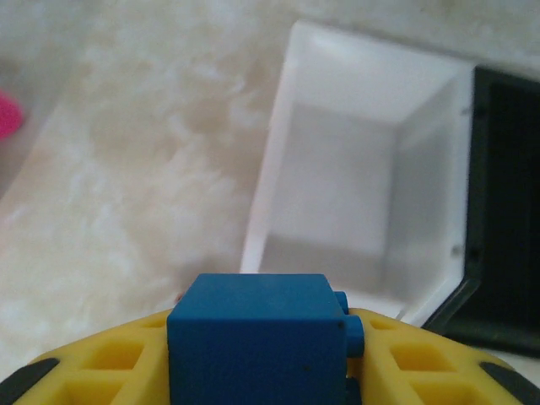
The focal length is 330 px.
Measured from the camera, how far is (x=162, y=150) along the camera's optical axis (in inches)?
10.35

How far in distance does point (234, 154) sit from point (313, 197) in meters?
0.07

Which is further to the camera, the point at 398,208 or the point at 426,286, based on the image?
the point at 398,208

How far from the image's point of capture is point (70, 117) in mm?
261

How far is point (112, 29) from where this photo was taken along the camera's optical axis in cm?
28.0

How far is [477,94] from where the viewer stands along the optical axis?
20.8 cm

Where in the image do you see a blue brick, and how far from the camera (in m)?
(257, 338), 0.070 m

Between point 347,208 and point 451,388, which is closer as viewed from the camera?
point 451,388

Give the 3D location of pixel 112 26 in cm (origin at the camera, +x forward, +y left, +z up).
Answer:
(28.1, 13.0, 15.3)

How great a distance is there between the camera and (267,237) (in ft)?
0.84

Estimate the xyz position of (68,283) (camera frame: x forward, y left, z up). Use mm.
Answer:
(236, 141, -56)

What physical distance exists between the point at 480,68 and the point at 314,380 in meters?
0.23

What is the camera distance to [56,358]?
6.4 centimetres

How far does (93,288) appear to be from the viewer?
0.24m

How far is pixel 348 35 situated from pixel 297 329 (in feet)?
0.66

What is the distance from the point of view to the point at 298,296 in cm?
8.3

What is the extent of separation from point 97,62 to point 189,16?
0.09 m

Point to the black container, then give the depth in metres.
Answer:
(506, 211), 0.277 metres
